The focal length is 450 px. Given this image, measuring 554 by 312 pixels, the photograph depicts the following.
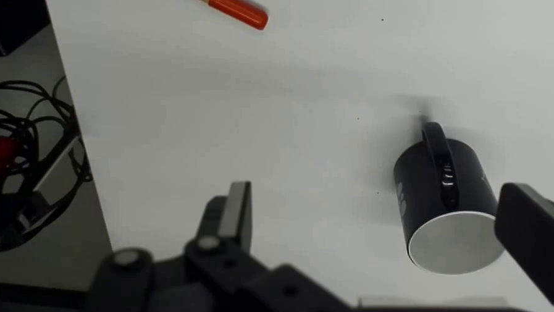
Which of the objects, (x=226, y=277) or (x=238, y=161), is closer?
(x=226, y=277)

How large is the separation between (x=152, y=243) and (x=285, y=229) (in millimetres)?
168

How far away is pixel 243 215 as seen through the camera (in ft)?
0.435

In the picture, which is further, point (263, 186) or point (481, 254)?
point (263, 186)

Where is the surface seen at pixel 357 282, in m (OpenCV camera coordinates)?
(0.104, 0.162, 0.585)

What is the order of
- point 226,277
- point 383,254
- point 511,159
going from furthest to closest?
point 383,254 > point 511,159 > point 226,277

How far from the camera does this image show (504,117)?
41.8 centimetres

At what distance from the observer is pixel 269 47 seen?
15.50 inches

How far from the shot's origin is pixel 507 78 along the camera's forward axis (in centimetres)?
39.4

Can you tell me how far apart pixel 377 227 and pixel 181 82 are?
0.272 metres

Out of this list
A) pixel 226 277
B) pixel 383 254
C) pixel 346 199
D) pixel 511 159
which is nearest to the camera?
pixel 226 277

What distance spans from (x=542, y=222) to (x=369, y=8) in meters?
0.270

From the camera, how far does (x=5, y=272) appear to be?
1792 millimetres

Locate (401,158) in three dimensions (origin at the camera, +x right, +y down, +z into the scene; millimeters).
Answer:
(124, 2, 448)

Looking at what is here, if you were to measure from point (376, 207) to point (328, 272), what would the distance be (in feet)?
0.420

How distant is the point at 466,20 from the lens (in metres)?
0.365

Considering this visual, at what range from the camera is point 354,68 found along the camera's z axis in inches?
15.70

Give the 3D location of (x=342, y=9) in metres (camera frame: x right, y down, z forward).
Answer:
(0.054, -0.120, 0.367)

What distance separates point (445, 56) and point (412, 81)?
0.113 ft

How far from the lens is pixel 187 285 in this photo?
0.366ft

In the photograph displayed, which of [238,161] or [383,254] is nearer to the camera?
[238,161]

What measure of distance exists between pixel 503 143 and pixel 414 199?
0.400ft

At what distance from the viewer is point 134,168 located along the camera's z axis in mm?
493
